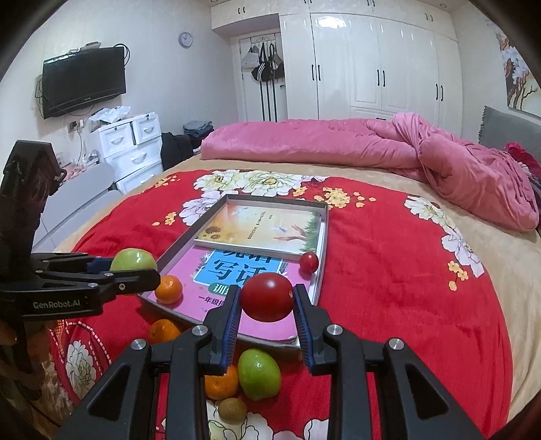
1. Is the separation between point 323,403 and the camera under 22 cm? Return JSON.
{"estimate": true}
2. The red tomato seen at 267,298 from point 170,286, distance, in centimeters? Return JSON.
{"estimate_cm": 18.6}
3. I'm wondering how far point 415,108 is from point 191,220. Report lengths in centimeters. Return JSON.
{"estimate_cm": 282.5}
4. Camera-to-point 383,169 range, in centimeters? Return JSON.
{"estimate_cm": 66.9}
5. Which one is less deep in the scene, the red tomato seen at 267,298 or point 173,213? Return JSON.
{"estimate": "red tomato seen at 267,298"}
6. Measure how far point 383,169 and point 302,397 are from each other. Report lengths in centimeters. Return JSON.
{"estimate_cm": 77.1}
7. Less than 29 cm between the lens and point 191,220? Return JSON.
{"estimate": false}
